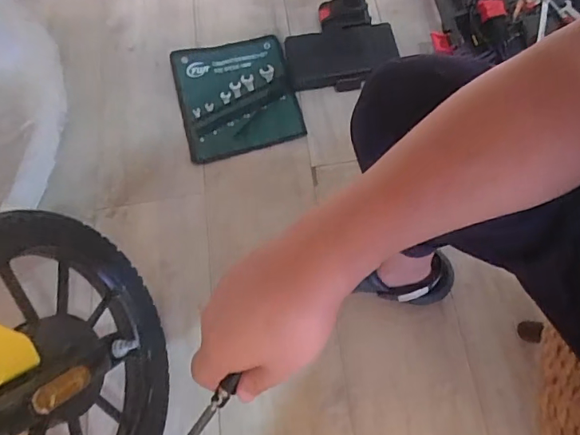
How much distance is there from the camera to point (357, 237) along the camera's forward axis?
0.286 m

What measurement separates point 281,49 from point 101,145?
0.389 metres

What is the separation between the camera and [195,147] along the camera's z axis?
92.1 cm

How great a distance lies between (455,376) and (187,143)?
0.628 metres

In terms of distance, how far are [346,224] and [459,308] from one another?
22.19 inches

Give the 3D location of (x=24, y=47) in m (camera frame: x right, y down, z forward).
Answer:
(-0.448, -0.291, 0.853)

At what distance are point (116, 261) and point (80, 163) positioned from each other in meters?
0.309

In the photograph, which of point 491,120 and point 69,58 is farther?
point 69,58

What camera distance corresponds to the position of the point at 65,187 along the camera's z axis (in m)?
0.941

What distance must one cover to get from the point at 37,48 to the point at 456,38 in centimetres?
77.6

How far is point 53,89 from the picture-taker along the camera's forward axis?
3.015ft

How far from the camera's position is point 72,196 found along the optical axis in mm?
932

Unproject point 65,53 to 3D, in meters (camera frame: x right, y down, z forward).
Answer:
(-0.421, -0.314, 0.944)

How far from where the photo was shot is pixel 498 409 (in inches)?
28.92

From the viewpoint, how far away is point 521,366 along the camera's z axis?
0.740 metres

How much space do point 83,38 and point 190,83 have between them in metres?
0.231

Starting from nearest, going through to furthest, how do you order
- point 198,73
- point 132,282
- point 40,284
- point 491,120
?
point 491,120 → point 132,282 → point 40,284 → point 198,73

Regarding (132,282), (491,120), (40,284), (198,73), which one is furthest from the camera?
(198,73)

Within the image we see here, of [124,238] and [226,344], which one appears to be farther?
[124,238]

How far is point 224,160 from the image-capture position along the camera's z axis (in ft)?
3.011

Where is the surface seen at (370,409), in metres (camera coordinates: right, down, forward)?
(0.128, 0.299, 0.766)

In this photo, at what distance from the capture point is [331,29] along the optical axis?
3.082 feet

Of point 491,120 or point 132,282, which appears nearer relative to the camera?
point 491,120
